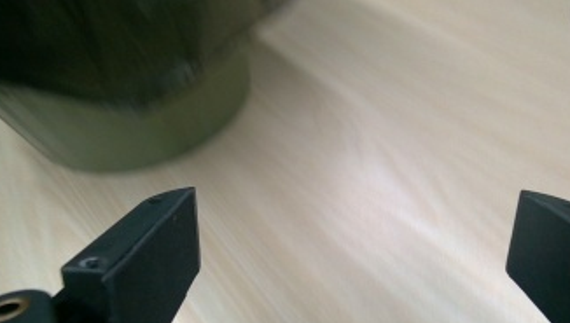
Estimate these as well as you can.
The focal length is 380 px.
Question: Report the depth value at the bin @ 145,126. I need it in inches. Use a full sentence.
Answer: From where the picture was taken, the bin @ 145,126 is about 9.0in away.

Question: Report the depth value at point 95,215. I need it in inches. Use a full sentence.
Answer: From where the picture was taken, point 95,215 is about 9.2in away.

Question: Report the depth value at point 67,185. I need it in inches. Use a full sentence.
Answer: From where the picture was taken, point 67,185 is about 9.8in away.

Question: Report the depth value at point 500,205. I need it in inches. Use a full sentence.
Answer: From where the picture was taken, point 500,205 is about 8.3in away.

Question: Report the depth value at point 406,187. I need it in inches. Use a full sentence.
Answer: From where the picture was taken, point 406,187 is about 8.9in away.

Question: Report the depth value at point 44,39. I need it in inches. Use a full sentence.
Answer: From where the picture was taken, point 44,39 is about 6.4in away.

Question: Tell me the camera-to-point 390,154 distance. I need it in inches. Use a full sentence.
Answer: Seen from the camera, point 390,154 lies at a depth of 9.6in.

